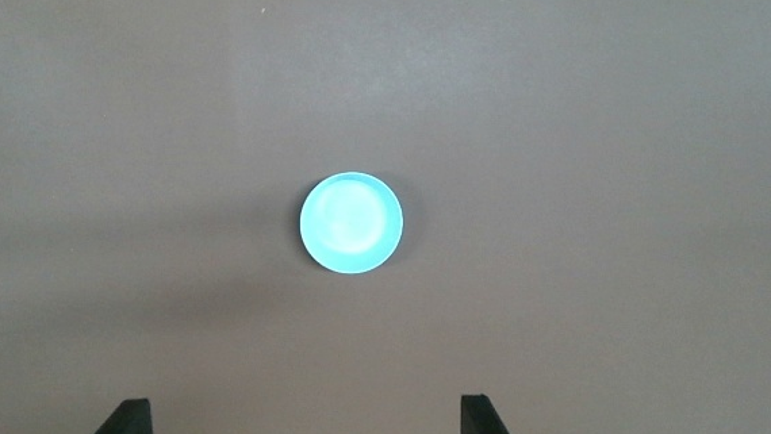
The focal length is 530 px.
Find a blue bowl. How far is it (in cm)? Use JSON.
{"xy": [351, 222], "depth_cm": 64.7}
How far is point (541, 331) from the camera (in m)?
0.683
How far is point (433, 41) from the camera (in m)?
0.620
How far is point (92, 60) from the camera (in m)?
0.605
